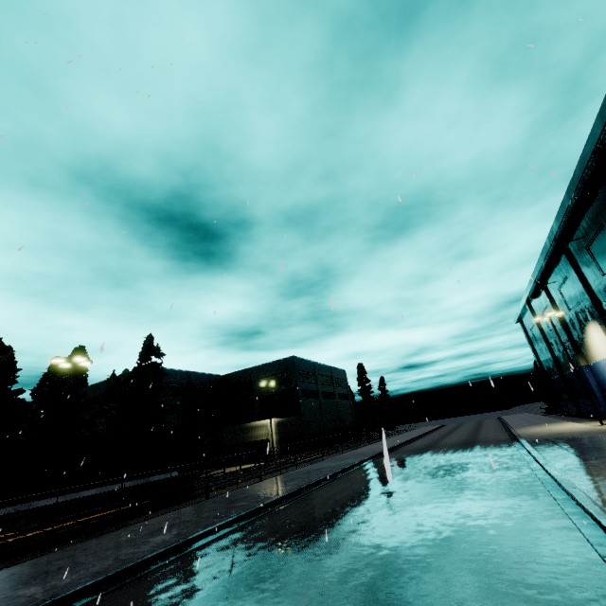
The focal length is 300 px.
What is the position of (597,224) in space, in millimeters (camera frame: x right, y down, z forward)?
(20579, -5450, 21141)

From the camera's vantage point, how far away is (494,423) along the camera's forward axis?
164 ft

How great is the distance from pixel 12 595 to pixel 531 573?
12.0m

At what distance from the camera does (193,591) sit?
6992mm

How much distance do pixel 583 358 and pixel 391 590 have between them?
37574 millimetres

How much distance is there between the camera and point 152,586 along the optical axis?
24.9 feet

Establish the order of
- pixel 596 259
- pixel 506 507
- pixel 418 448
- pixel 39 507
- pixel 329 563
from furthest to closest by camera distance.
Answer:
1. pixel 418 448
2. pixel 596 259
3. pixel 39 507
4. pixel 506 507
5. pixel 329 563

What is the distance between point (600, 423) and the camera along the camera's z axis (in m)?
25.3

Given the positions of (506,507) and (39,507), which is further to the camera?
(39,507)

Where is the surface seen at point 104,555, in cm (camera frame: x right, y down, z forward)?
(-644, 820, 984)

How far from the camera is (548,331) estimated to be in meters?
40.0

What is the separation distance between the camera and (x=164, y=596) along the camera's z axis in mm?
6980

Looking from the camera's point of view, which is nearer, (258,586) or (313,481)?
(258,586)

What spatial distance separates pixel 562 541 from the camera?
21.9 ft

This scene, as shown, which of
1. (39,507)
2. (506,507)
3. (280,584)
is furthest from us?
(39,507)

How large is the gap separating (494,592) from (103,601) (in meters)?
8.51

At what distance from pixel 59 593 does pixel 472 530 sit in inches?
410

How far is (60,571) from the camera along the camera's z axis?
8.94 meters

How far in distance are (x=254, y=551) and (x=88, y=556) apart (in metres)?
5.85

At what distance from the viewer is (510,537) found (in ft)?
23.8

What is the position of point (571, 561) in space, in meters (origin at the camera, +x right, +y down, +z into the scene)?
(5.17, 4.97, 5.83)

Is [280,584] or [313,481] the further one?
[313,481]

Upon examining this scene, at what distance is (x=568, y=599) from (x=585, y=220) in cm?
2666
